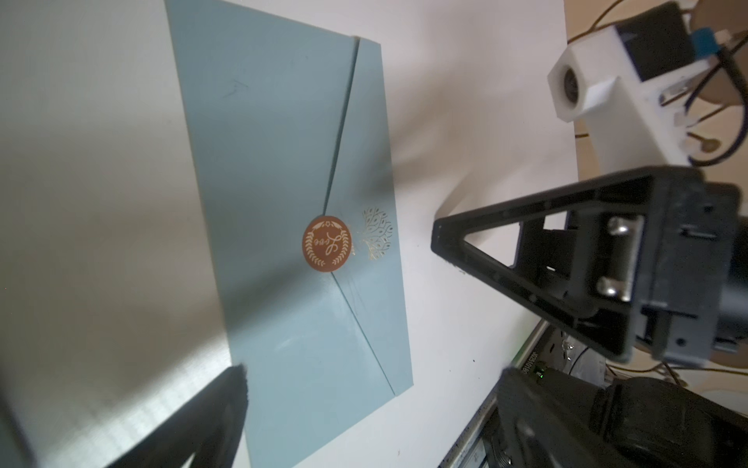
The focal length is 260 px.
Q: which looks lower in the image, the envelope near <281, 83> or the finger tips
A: the finger tips
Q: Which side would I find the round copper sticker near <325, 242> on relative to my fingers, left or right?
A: left
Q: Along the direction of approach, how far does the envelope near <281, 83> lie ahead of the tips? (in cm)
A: 8.5
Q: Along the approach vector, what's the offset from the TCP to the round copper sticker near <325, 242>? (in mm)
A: 68
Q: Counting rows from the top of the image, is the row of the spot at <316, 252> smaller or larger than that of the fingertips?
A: smaller
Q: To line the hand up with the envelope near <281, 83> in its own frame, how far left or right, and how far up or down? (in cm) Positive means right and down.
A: -4.5, -9.2
